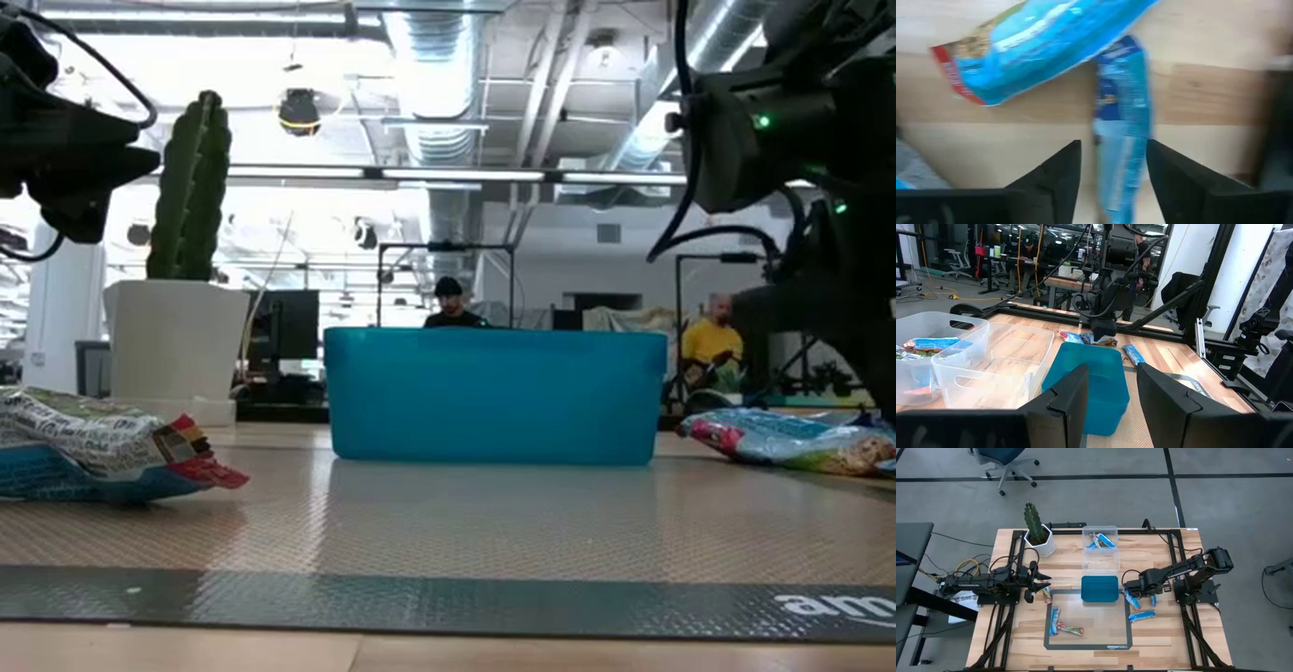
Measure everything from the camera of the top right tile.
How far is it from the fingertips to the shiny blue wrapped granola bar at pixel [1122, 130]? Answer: About 1.0 cm
